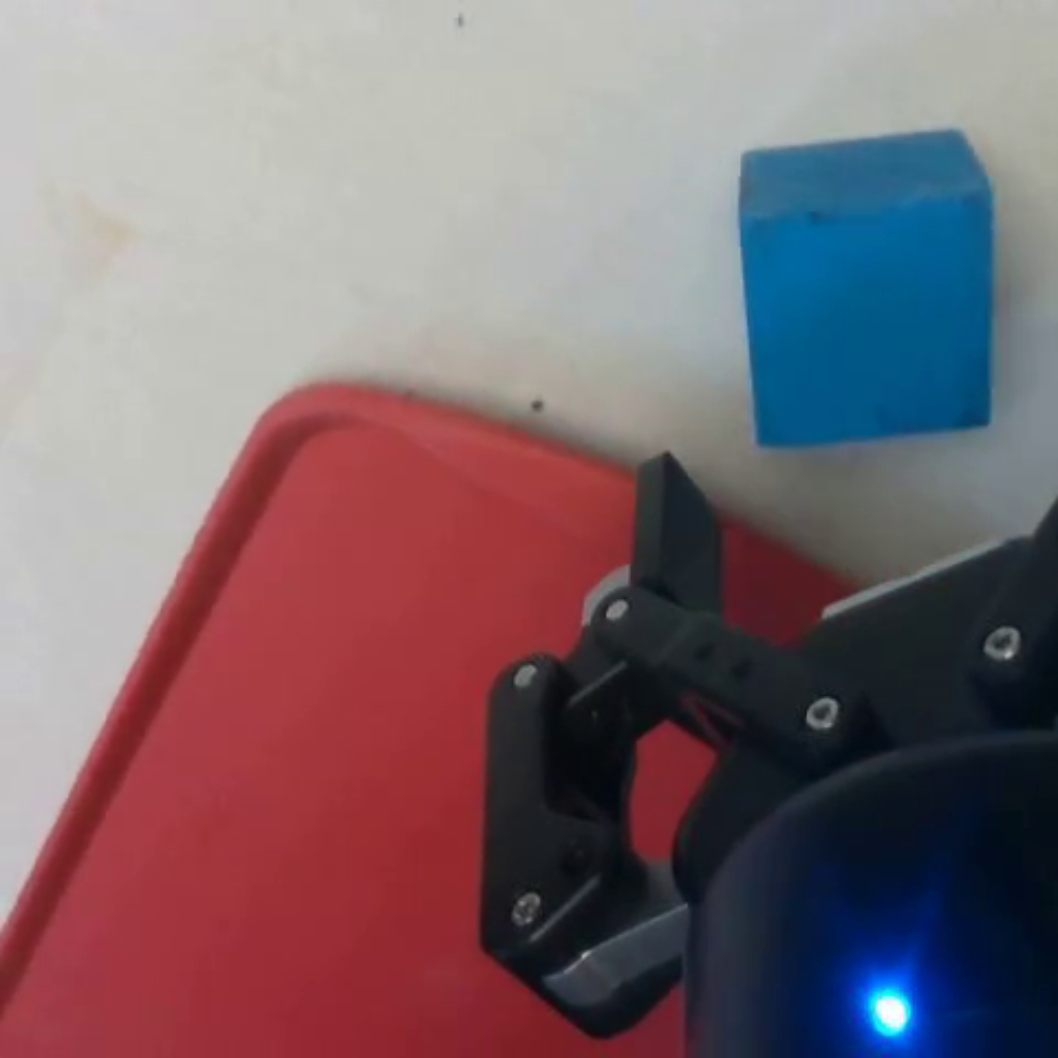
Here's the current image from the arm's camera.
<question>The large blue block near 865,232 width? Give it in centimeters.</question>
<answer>~4.7 cm</answer>
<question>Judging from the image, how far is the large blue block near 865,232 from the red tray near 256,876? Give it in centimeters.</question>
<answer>~27.6 cm</answer>
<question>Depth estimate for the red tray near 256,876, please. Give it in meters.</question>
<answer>~0.408 m</answer>
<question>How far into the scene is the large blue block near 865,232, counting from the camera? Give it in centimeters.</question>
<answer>~25.4 cm</answer>
